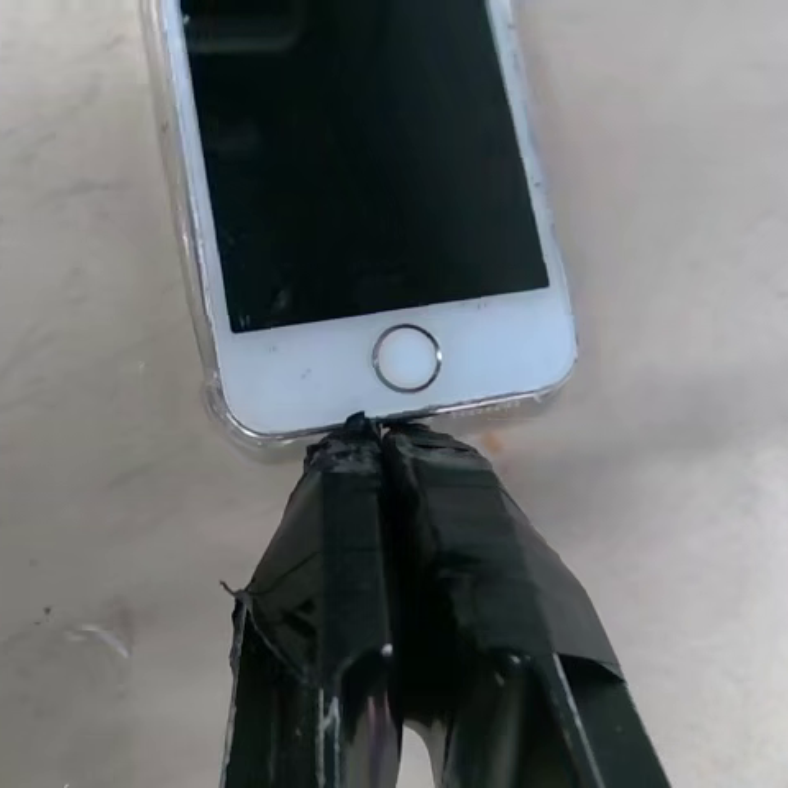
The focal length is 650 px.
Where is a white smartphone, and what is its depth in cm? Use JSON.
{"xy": [376, 271], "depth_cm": 10.4}
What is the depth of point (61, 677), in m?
0.101
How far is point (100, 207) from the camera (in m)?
0.107
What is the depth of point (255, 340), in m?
0.100
